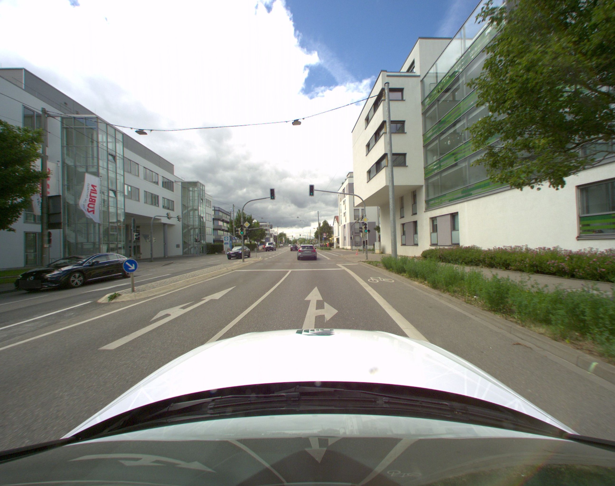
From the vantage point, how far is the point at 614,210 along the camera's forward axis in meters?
13.8

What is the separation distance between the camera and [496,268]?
11095 millimetres

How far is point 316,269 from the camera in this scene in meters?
14.2

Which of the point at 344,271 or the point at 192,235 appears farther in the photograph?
the point at 192,235

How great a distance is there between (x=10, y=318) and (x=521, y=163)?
11.2 m

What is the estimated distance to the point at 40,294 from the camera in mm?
9409

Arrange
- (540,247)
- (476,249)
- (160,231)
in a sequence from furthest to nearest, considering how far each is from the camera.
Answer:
(160,231) → (476,249) → (540,247)

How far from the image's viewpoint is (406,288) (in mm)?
7645

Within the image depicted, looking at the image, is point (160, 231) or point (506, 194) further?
point (160, 231)

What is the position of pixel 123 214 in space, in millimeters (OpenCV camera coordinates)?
(-20645, -2899, 25176)

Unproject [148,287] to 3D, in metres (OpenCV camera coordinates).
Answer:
(-5.45, 1.49, 7.69)

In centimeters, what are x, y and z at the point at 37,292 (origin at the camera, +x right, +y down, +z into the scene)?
(-1204, 221, 1009)

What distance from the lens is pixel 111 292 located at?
8.67 m

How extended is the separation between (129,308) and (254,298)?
315 centimetres

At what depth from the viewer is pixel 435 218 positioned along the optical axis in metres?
19.0

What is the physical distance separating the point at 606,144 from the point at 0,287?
838 inches

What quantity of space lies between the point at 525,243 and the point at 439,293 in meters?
8.66

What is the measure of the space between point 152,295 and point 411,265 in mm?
8938

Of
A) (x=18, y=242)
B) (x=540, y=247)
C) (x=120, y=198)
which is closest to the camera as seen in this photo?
(x=540, y=247)

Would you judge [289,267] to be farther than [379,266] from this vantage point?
Yes

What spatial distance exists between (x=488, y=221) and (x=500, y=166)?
36.9ft

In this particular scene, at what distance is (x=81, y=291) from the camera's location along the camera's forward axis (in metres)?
9.30

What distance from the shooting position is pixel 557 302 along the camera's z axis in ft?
11.5
